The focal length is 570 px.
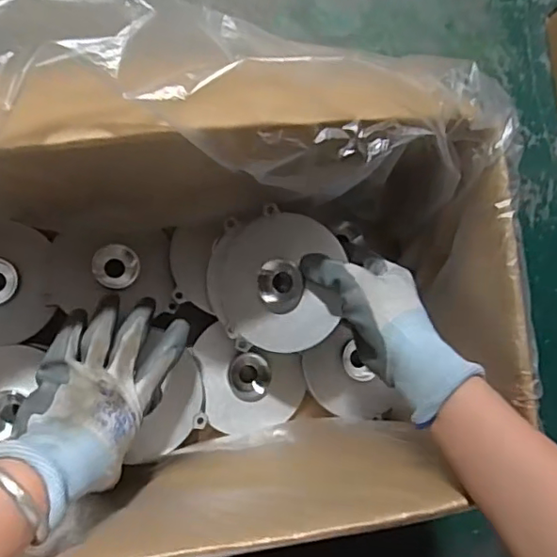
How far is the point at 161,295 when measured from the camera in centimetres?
51.7

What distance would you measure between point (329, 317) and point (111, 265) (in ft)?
0.681

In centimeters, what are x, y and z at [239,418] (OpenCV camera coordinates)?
(-3.6, 12.8, 51.9)

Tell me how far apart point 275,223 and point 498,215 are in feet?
0.580

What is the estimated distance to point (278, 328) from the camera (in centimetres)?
46.5

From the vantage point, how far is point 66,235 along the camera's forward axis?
49.5cm

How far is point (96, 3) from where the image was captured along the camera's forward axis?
0.308 metres

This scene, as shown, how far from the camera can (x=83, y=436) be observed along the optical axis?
36.8 cm

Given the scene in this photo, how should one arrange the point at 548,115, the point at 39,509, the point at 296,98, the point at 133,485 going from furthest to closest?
the point at 548,115 → the point at 133,485 → the point at 296,98 → the point at 39,509

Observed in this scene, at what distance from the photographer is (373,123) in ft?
1.171

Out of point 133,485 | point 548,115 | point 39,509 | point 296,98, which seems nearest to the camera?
point 39,509

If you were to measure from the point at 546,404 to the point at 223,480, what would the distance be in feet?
3.707

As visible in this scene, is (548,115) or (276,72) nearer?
(276,72)

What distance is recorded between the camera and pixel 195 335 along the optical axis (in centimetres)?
52.0

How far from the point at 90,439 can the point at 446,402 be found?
231mm

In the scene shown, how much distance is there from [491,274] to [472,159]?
7.9 centimetres

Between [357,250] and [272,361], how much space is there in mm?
145

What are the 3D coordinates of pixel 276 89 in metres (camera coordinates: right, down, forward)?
(-0.002, -0.121, 0.363)

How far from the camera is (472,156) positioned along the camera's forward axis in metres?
0.384

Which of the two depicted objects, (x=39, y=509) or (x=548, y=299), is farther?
(x=548, y=299)

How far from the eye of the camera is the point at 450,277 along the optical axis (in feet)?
1.416

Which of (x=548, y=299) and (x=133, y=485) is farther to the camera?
(x=548, y=299)

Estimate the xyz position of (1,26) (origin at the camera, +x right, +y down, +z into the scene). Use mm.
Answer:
(-144, -131, 294)
